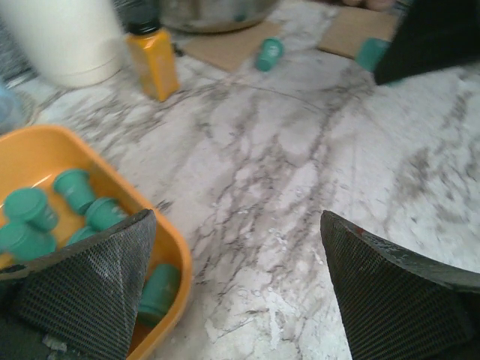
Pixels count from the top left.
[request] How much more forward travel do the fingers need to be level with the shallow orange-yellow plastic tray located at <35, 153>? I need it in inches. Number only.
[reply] 5
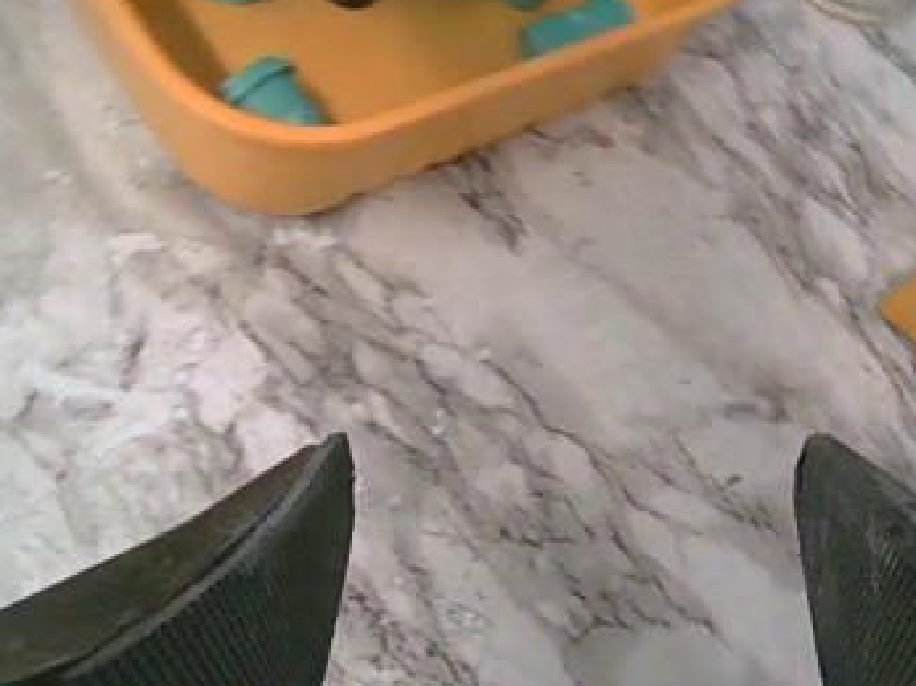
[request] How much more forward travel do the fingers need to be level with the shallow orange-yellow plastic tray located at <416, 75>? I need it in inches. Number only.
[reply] 10
